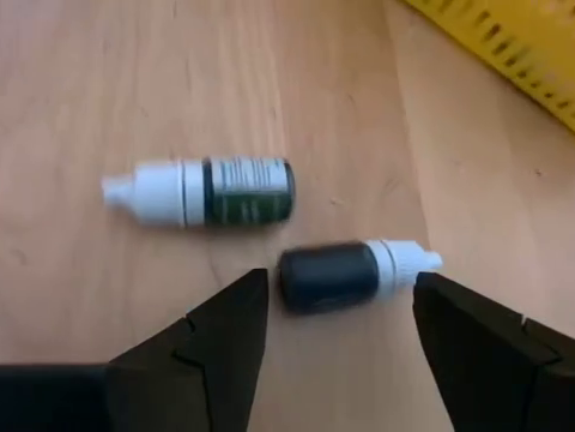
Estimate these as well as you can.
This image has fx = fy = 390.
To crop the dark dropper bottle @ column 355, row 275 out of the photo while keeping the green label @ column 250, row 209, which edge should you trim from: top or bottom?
Bottom
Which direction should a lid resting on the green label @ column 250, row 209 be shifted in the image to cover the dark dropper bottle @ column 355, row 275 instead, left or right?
Right
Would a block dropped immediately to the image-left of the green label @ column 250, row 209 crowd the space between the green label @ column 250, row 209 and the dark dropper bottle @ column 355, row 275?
No
